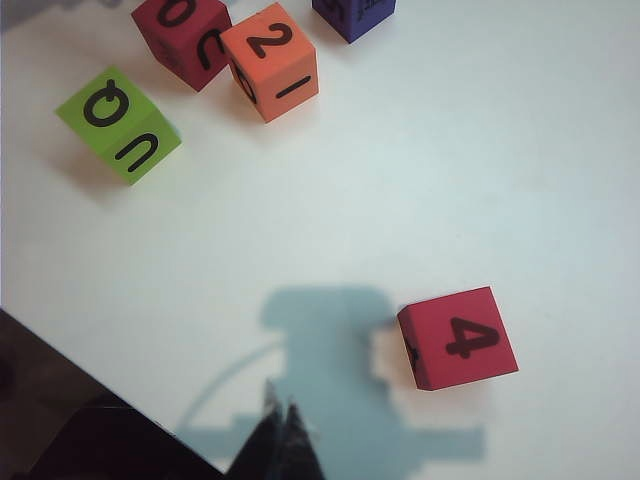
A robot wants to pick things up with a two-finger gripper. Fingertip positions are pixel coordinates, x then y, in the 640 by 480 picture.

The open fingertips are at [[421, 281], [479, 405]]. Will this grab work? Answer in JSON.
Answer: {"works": true}

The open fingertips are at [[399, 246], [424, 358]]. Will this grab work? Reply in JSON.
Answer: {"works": false, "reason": "finger_hits_object"}

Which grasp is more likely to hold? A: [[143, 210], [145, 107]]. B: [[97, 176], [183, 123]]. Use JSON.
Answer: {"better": "B", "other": "finger_hits_object"}

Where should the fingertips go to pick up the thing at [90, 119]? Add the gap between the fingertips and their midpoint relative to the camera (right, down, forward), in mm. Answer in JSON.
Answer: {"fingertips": [[87, 166], [161, 98]], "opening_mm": 74, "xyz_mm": [-149, -79, 340]}

